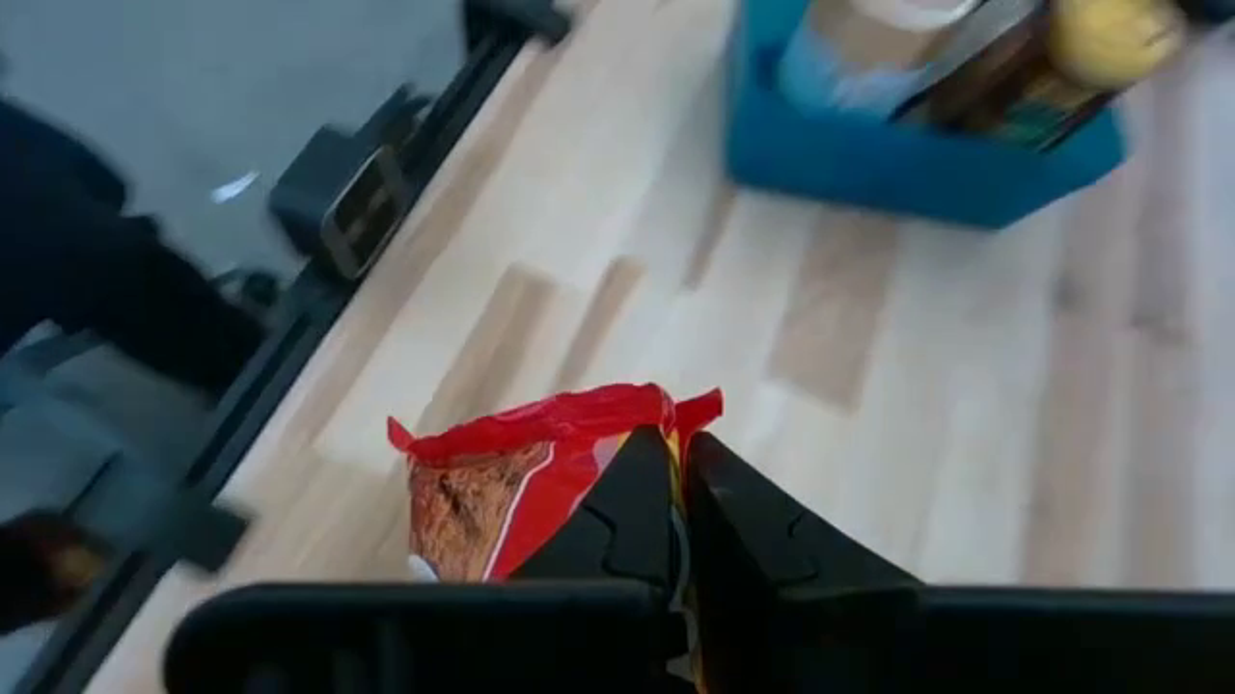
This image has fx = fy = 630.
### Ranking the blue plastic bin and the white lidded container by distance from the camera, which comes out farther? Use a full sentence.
Ranking the blue plastic bin and the white lidded container by depth, the farther comes out as the blue plastic bin.

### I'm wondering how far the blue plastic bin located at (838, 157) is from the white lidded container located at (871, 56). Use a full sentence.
In the real scene, the white lidded container located at (871, 56) and the blue plastic bin located at (838, 157) are separated by 54 mm, point to point.

